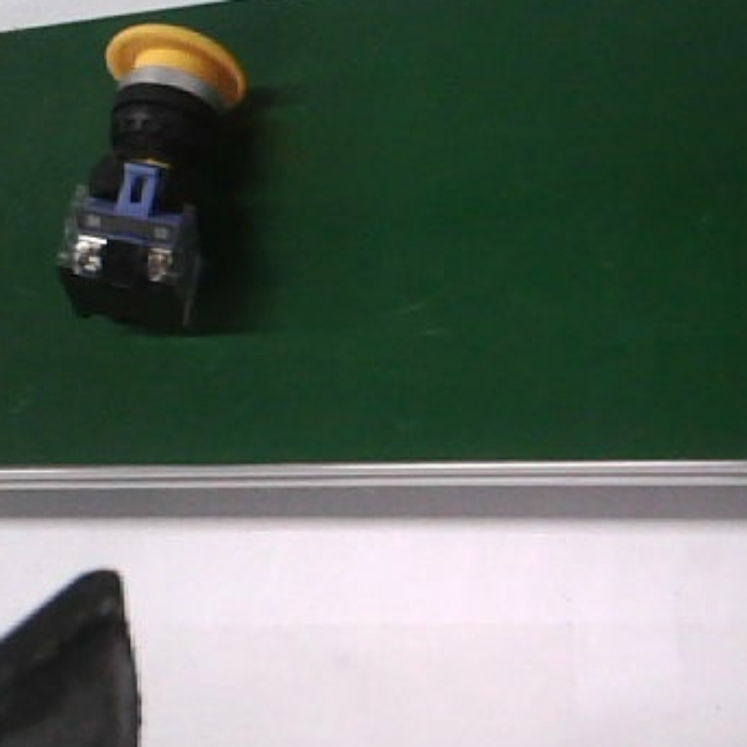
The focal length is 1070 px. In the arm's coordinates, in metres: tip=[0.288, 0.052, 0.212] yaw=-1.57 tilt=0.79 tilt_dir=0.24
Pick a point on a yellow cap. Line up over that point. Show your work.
Yellow cap: pixel (144, 44)
Where the gripper would land: (659, 741)
Error right in the image ≈ -0.111 m
Error up in the image ≈ 0.175 m
Image right, in the arm's axes = (cos(yaw), sin(yaw)) = (cos(-1.57), sin(-1.57)) = (0.001, -1.000)
Image up, in the arm's axes = (-sin(yaw), cos(yaw)) = (1.000, 0.001)
Move = error right × image right + error up × image up = -0.111 × (0.001, -1.000) + 0.175 × (1.000, 0.001) = (0.175, 0.111) m
New position = tip + move = (0.288, 0.052) + (0.175, 0.111) = (0.463, 0.163) m
Distance to move = √(0.175² + 0.111²) = 0.207 m
Lined up already (within 0.02 m)? 0.207 ≥ 0.02, so no
